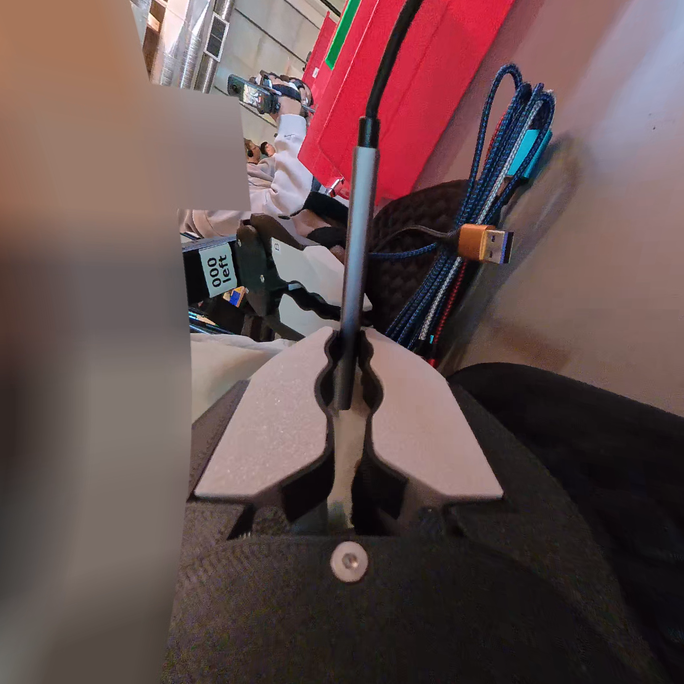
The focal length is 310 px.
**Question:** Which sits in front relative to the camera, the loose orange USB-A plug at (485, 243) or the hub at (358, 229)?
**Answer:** the hub

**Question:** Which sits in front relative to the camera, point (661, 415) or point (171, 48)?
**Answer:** point (661, 415)

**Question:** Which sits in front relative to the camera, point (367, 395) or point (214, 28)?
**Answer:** point (367, 395)

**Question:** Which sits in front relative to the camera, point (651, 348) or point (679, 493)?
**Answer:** point (679, 493)

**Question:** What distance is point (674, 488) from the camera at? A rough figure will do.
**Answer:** 3 inches

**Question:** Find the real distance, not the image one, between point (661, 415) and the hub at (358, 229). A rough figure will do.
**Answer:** 4 inches

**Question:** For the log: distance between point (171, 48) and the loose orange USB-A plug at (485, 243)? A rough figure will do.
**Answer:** 270 inches

